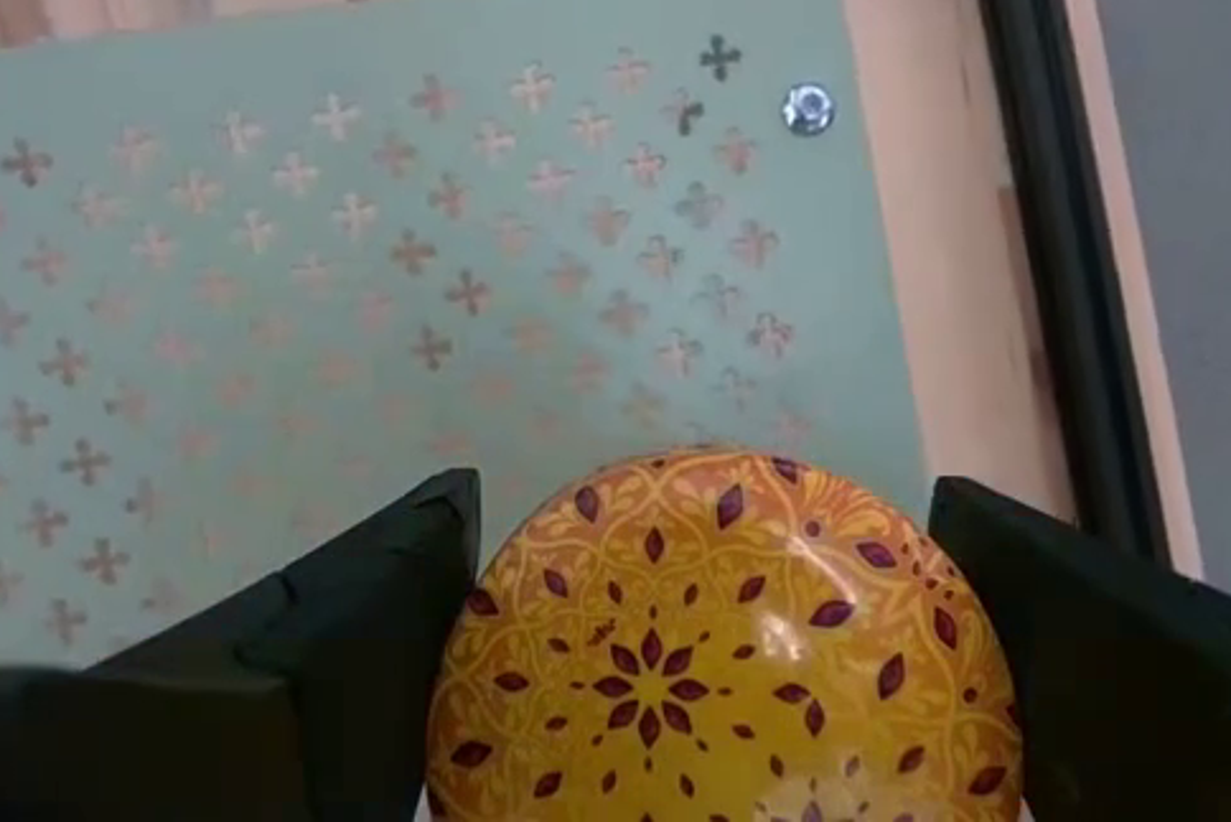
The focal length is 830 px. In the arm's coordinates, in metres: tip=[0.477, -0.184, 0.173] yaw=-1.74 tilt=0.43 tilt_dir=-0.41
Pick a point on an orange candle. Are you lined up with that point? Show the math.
Orange candle: pixel (721, 645)
Where the gripper would land: (710, 508)
Gap right in the picture: about -0.006 m
Gap up in the picture: about -0.009 m
Picture right, in the arm's axes = (cos(yaw), sin(yaw)) = (cos(-1.74), sin(-1.74)) = (-0.168, -0.986)
Picture up, in the arm's axes = (-sin(yaw), cos(yaw)) = (0.986, -0.168)
Move = gap right * picture right + gap up * picture up = -0.006 * (-0.168, -0.986) + (-0.009) * (0.986, -0.168) = (-0.008, 0.007) m
Target = tip + move = (0.477, -0.184) + (-0.008, 0.007) = (0.469, -0.177) m
Length of the move = sqrt((-0.008)^2 + 0.007^2) = 0.011 m
Lined up (within 0.02 m)? 0.011 < 0.02, so yes
